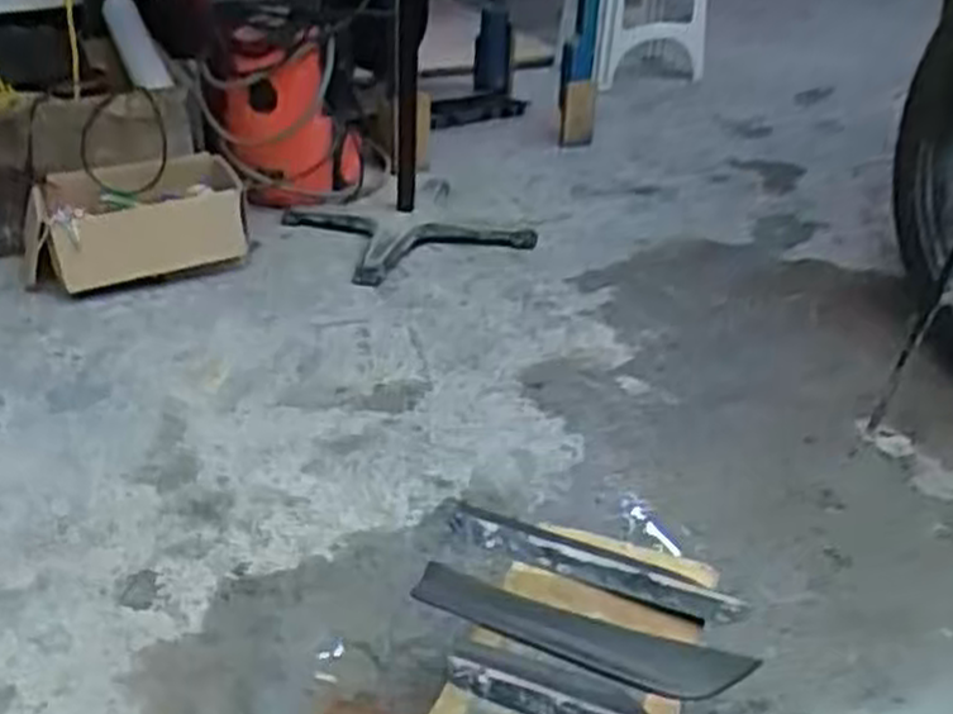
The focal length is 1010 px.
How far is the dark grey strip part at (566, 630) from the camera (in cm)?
86.9
